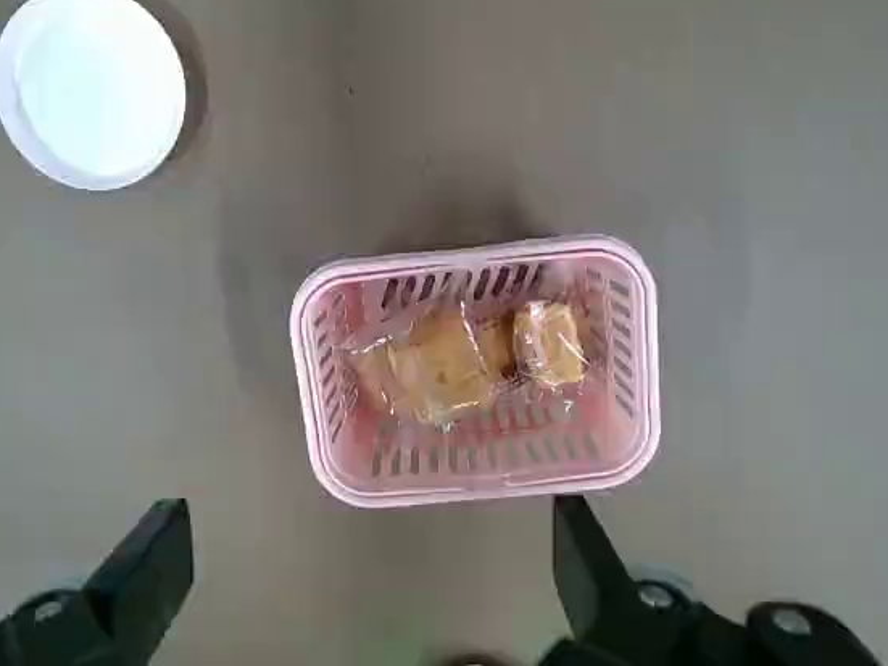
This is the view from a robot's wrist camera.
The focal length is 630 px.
In the photo, the pink basket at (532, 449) is found to the right of the gripper.
Looking through the camera, the pink basket is about 499 mm away.
